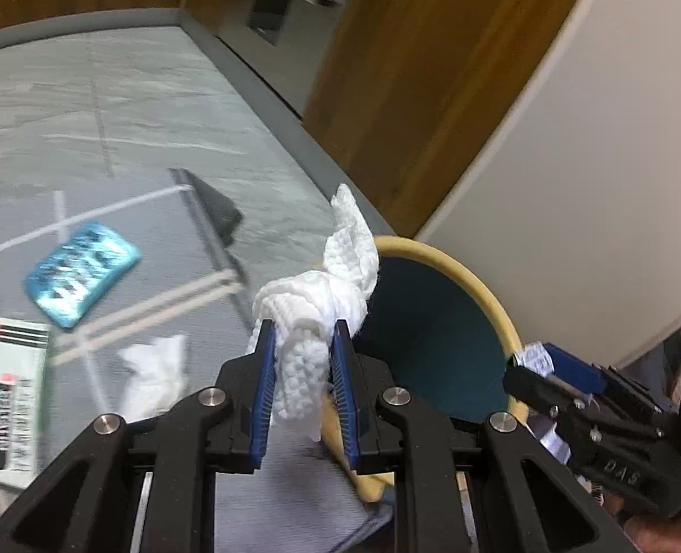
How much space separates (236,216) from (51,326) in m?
0.302

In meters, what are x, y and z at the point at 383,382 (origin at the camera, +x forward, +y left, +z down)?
(0.090, -0.012, 0.029)

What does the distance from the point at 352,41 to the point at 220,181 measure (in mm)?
400

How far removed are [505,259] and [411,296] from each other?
124mm

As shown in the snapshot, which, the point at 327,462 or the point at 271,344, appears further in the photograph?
the point at 327,462

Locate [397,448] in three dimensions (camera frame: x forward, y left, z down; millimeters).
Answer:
(69, -13, 38)

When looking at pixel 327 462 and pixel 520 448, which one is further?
pixel 327 462

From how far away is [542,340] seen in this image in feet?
1.209

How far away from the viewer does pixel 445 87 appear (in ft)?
1.527

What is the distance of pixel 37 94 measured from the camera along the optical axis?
0.594m

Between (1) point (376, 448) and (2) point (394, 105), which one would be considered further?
(2) point (394, 105)

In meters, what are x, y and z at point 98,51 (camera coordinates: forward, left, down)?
(0.817, 0.859, -0.805)

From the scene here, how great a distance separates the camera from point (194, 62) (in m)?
0.966

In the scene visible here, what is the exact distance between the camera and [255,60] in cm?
80.3

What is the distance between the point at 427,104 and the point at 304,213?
0.349 m

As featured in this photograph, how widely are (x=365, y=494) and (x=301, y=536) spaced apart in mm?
55

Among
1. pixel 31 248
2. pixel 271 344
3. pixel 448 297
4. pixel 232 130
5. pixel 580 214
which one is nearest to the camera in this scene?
pixel 271 344

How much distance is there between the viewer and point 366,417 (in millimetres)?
77

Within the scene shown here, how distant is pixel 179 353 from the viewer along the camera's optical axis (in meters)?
0.230

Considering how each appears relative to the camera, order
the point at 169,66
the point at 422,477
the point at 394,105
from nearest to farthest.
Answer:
the point at 422,477 < the point at 394,105 < the point at 169,66

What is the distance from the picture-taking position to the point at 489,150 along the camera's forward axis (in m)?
0.354

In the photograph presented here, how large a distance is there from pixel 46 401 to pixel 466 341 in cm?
42.4

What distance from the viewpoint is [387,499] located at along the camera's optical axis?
0.208 meters
